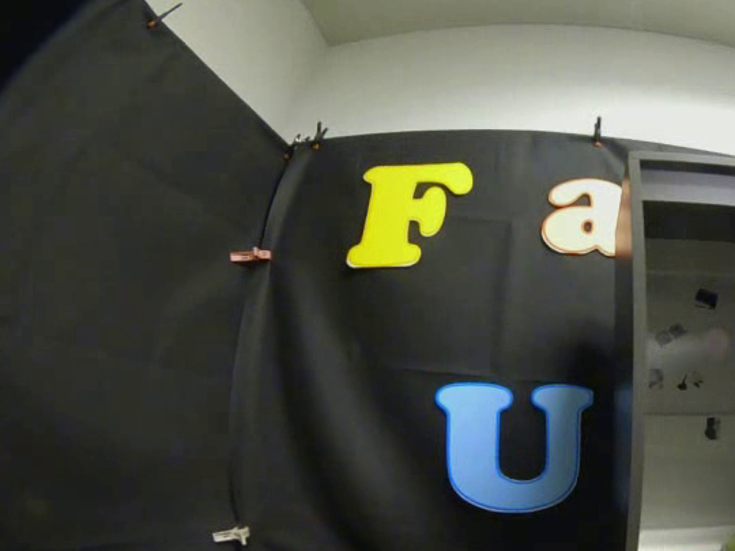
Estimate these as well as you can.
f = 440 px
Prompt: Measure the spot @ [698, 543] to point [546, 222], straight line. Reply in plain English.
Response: That's roughly 0.831 meters.

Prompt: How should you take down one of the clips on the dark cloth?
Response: Squeeze its handles to open the jaws, then ease it off without tugging the fabric.

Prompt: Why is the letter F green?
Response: It isn't green; it's yellow.

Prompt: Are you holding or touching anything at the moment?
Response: No, I can't see a gripper or anything being held in this view.

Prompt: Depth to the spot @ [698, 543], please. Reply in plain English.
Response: Roughly 0.393 meters.

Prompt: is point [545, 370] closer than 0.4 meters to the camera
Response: no

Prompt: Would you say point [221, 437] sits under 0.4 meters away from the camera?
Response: no

